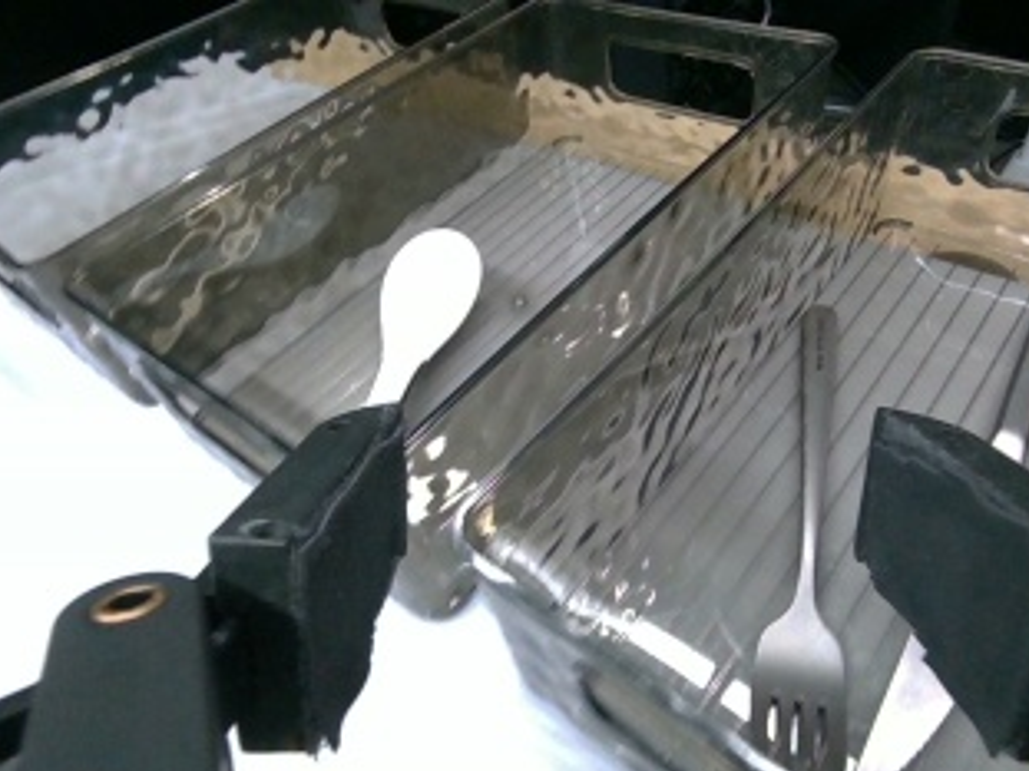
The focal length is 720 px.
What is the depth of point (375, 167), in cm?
33.0
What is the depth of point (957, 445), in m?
0.086
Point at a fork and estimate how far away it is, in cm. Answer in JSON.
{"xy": [805, 547], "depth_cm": 21.8}
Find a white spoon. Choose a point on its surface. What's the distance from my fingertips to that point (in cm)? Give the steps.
Where the fingertips would meet: pixel (618, 439), depth ≈ 11.2 cm
White spoon: pixel (425, 306), depth ≈ 29.9 cm
Forward = object depth − fingertip depth = 29.9 − 11.2 = 18.7 cm
Right of the fingertips ≈ -6.5 cm
Down from the fingertips ≈ -4.4 cm
Straight-line distance = √(forward² + right² + down²) = √(18.7² + (-6.5)² + (-4.4)²) = 20.3 cm
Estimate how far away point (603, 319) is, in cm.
22.0
